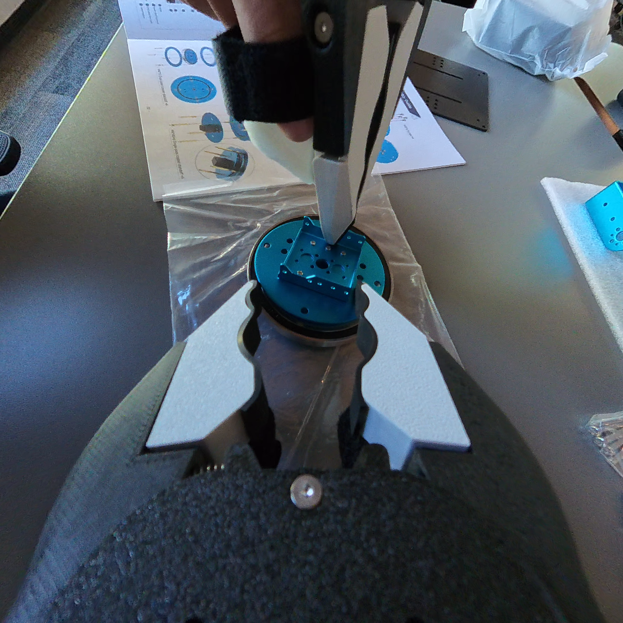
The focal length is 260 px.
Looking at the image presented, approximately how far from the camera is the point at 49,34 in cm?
140.3

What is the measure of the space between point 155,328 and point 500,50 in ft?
1.790

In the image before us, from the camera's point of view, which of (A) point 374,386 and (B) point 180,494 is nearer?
(B) point 180,494

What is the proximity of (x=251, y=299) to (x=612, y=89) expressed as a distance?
24.67 inches

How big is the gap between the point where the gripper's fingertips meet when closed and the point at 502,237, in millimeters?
190

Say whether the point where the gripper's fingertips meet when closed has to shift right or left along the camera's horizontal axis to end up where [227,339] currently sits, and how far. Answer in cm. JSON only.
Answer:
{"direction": "left", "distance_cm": 2.9}

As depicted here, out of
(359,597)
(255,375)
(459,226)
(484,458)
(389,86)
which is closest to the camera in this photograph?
(359,597)

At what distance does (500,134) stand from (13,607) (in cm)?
49.3

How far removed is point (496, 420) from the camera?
0.067 meters

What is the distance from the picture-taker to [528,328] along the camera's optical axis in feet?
0.632

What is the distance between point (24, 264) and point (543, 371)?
34.1 centimetres

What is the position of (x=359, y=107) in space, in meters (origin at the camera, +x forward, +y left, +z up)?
(0.094, -0.017, 0.073)

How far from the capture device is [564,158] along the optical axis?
0.956 ft

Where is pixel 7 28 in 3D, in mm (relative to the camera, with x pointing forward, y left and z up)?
(1320, 1535, 1431)

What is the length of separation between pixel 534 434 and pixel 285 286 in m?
0.178

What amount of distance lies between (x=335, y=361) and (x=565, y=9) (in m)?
0.520

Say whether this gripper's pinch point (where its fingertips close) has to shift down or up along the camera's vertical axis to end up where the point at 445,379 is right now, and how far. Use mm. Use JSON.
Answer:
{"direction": "down", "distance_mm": 35}

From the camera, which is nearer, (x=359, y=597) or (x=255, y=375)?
(x=359, y=597)

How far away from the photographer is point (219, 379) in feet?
0.255

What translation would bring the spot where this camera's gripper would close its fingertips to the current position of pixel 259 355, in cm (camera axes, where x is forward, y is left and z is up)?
(0.4, 3.1, -4.1)

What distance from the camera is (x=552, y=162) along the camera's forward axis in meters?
0.285

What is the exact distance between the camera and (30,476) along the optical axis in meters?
0.119

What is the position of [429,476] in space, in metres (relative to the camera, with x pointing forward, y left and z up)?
(0.056, -0.025, -0.035)

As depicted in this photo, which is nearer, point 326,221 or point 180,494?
point 180,494

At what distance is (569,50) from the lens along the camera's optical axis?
1.081 ft

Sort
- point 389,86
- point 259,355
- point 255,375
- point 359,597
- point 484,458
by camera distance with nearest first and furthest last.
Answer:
point 359,597, point 484,458, point 255,375, point 389,86, point 259,355

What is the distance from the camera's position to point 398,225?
21.5 centimetres
